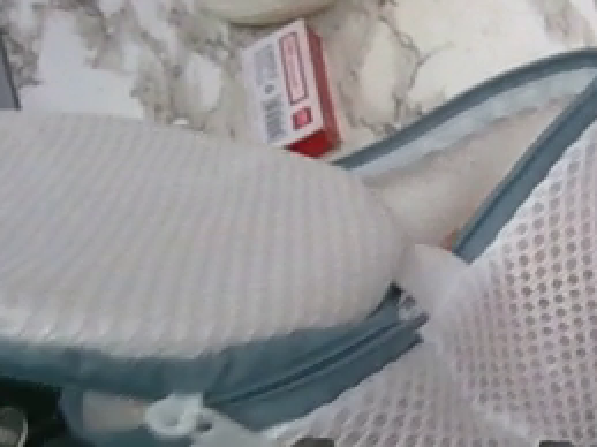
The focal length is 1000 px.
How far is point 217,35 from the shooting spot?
0.55 metres

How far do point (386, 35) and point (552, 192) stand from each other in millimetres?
259

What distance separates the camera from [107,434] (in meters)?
0.21

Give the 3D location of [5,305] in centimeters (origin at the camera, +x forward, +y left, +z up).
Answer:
(17.4, 4.7, -1.4)

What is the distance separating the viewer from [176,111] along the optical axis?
54.1cm

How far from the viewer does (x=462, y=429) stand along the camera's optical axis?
0.631 feet

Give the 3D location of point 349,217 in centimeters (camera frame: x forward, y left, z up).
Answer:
(21.8, -1.2, 0.1)

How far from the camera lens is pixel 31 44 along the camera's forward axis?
65.2 centimetres

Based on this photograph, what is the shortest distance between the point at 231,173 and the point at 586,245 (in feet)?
0.27

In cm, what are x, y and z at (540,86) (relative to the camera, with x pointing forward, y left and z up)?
(27.9, -6.8, 3.9)

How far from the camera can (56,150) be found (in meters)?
0.24

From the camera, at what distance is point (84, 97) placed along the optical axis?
1.954ft

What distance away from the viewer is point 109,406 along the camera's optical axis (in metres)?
0.20

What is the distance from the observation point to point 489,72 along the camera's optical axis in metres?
0.43

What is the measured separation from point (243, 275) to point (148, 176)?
48 mm

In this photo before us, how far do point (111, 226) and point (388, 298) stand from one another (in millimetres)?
56
